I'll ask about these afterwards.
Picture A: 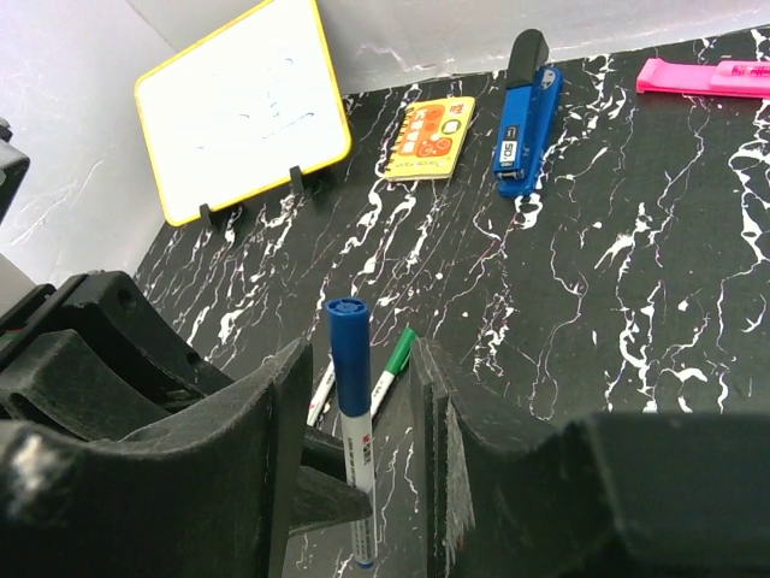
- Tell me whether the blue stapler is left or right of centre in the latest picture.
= right
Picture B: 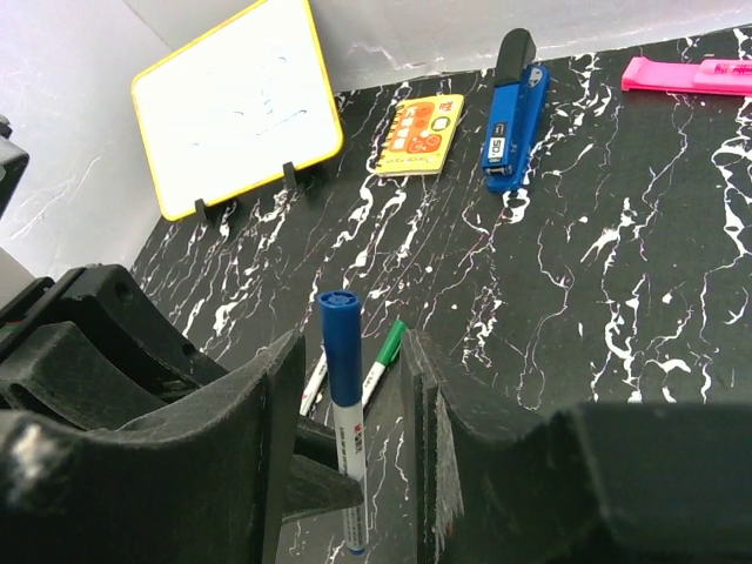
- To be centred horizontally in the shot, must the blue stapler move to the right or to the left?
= left
